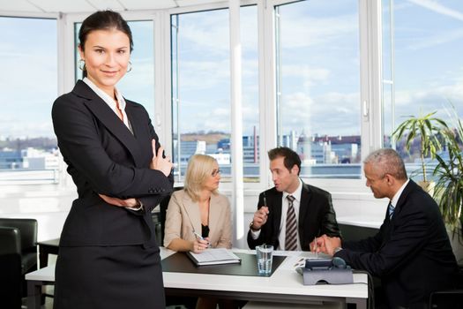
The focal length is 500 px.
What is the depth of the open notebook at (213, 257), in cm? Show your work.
Edges: (189, 257), (236, 255)
True span ~ 23.1 cm
Apparent span = sqrt((236 - 189)**2 + (257 - 255)**2) = 47 px
Distance from the camera = focal length * true span / apparent span = 500 * 23.1 / 47 = 245.7 cm
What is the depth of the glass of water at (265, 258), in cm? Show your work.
Edges: (264, 244), (264, 276)
True span ~ 13.7 cm
Apparent span = 276 - 244 = 32 px
Distance from the camera = focal length * true span / apparent span = 500 * 13.7 / 32 = 214.1 cm
